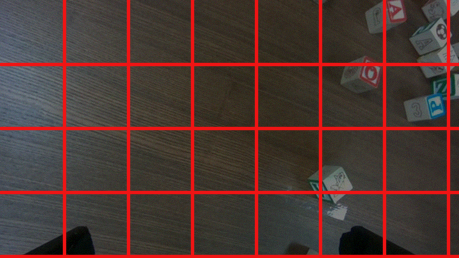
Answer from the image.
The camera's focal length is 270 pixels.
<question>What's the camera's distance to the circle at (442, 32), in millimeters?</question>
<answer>approx. 348 mm</answer>
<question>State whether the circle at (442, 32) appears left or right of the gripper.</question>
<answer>right</answer>
